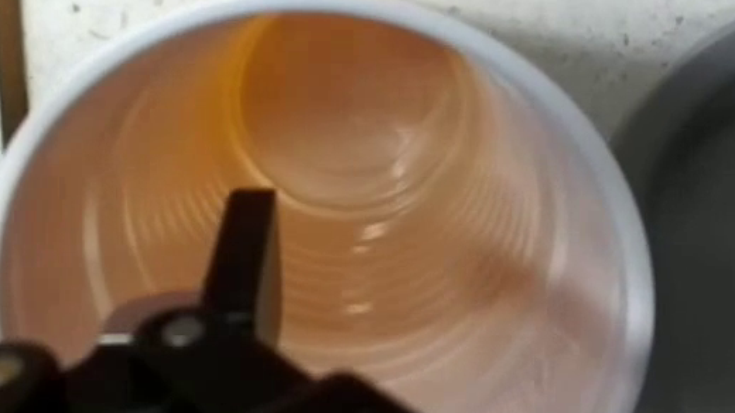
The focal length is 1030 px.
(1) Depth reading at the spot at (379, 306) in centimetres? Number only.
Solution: 22.3
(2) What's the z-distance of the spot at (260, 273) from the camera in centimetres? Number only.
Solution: 13.4
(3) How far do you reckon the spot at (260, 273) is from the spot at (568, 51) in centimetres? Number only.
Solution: 13.7
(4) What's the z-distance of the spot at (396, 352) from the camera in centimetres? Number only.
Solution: 20.8
